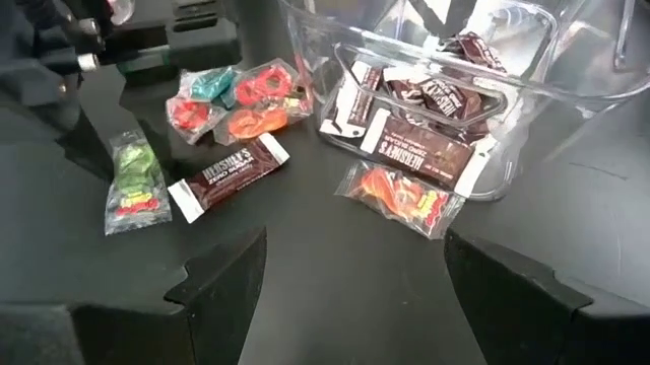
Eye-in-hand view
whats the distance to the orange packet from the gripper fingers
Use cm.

11

